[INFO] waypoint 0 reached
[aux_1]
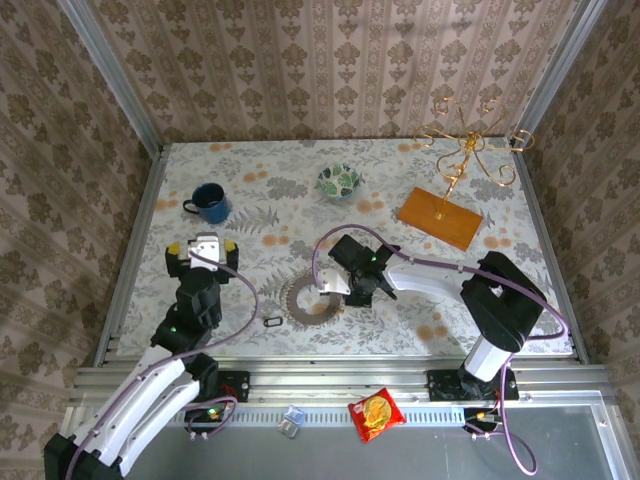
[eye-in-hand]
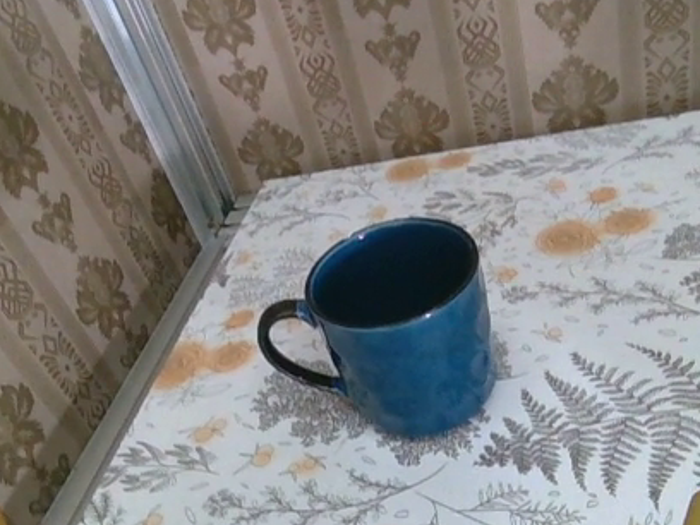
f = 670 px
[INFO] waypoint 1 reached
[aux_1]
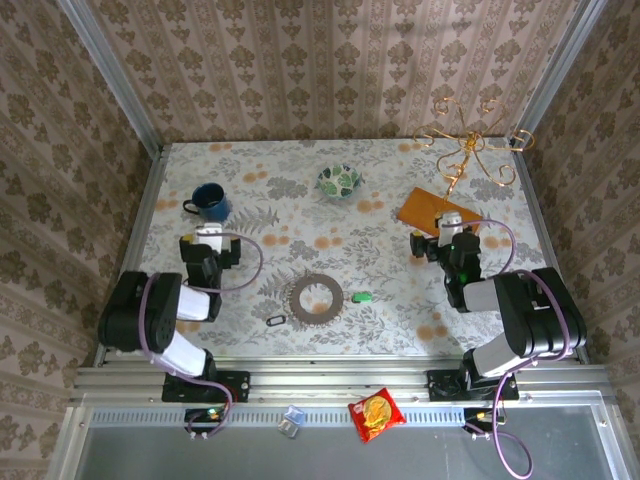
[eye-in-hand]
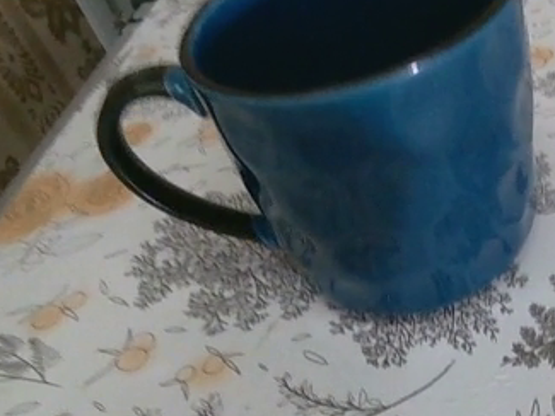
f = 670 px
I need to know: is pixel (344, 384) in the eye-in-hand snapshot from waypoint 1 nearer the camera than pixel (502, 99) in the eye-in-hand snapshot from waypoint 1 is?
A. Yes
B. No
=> B
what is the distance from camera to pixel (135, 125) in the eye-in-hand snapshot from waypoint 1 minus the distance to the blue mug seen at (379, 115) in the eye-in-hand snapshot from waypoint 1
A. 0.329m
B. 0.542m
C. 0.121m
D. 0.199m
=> D
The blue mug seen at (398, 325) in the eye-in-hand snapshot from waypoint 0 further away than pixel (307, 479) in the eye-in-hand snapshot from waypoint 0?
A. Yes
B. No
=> B
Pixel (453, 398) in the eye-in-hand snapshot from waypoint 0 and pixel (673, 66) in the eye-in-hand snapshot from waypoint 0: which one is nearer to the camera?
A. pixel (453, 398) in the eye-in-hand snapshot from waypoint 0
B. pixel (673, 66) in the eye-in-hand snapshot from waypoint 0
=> A
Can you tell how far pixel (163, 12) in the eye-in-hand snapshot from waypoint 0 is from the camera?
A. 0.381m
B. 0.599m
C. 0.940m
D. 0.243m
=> B
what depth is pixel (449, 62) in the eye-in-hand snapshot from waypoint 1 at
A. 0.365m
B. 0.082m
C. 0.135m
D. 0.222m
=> C
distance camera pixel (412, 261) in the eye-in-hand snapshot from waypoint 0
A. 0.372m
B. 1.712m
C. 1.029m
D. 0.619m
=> A
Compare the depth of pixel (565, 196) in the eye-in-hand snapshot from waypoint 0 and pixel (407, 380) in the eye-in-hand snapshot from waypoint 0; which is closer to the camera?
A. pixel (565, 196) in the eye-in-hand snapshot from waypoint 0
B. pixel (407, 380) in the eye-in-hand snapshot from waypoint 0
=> B
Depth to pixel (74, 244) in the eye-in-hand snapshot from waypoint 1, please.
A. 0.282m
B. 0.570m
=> A
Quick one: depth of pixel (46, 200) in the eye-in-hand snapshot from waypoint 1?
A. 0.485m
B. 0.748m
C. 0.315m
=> C
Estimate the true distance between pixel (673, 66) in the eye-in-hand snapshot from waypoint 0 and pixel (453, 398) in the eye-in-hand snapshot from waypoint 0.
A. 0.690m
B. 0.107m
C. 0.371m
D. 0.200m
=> C
